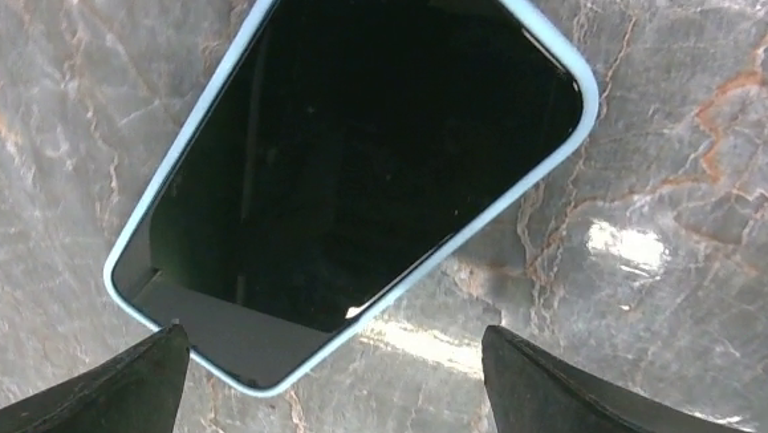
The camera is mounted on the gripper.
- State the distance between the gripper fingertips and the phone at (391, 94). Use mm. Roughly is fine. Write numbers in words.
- Sixty-seven millimetres
